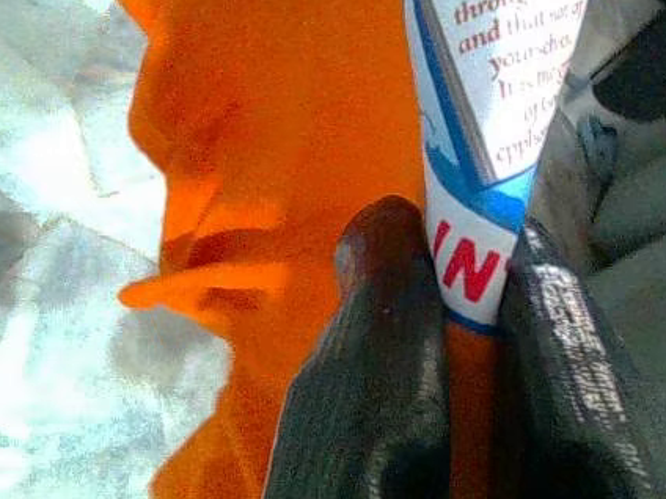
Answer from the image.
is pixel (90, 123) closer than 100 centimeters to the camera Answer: Yes
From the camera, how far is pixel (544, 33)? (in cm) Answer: 6
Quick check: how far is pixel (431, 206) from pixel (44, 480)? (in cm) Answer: 76
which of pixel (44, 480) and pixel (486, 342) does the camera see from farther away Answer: pixel (44, 480)
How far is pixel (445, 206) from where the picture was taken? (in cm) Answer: 7
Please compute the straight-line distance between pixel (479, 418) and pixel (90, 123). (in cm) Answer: 87
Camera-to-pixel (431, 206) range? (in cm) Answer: 7
